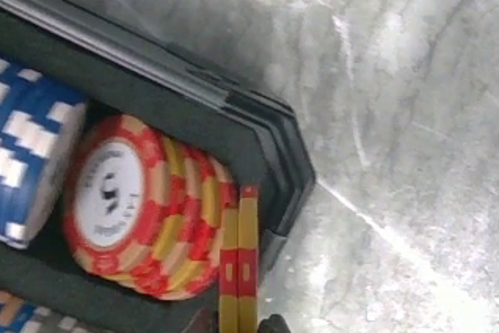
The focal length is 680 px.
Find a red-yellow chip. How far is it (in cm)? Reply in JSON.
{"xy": [116, 192], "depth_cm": 16.3}
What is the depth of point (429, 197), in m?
0.215
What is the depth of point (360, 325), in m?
0.228
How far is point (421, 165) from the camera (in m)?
0.212
